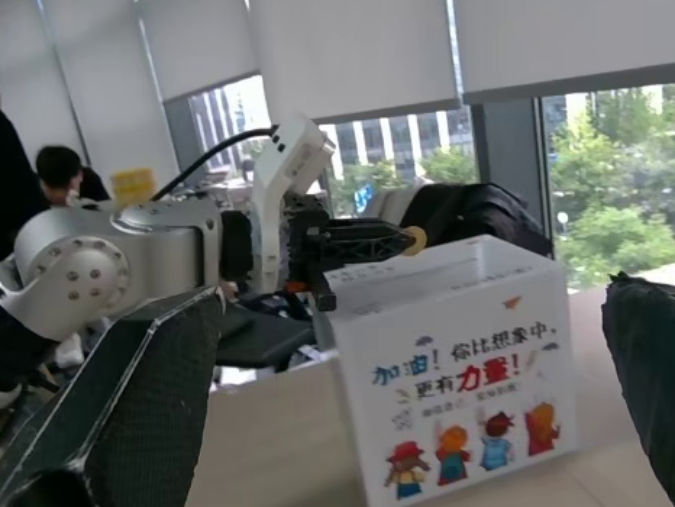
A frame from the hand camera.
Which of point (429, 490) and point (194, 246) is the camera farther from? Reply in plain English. That would be point (429, 490).
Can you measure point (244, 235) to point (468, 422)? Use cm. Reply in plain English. About 20.2 cm, straight-line.
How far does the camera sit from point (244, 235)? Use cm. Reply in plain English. I'd say 36.8 cm.
